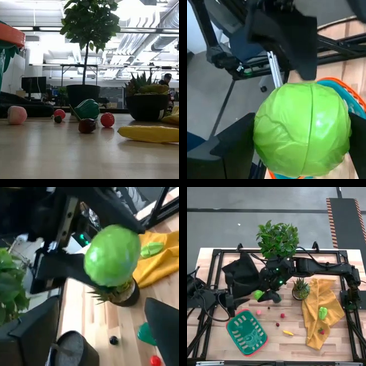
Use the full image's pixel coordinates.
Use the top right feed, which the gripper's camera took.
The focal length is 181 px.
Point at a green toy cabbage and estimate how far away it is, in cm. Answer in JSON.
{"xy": [303, 129], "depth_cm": 8.2}
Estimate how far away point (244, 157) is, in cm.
8.4
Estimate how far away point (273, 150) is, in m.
0.086
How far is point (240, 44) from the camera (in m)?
1.636
